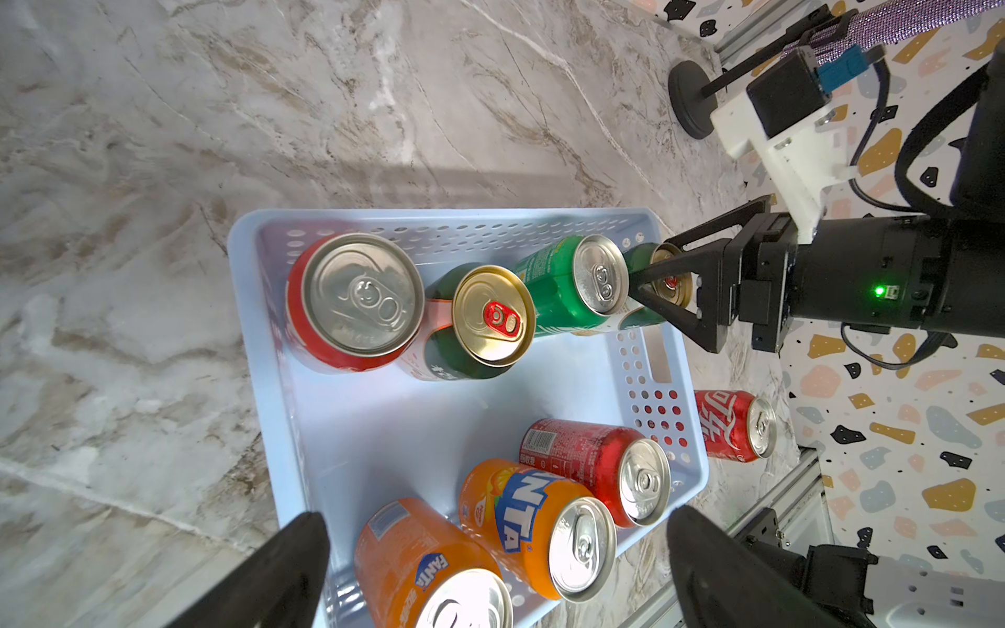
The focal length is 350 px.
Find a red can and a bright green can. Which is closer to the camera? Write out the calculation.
Red can: at (738, 417), depth ≈ 33.0 cm
Bright green can: at (573, 276), depth ≈ 23.0 cm
Compare the depths: 23.0 < 33.0
Closer: bright green can
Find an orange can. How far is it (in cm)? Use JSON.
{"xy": [535, 517], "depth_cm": 20.8}
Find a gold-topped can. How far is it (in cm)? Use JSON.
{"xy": [479, 321], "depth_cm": 19.2}
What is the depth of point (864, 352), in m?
0.584
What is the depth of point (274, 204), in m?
0.248
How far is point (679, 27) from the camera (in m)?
0.581
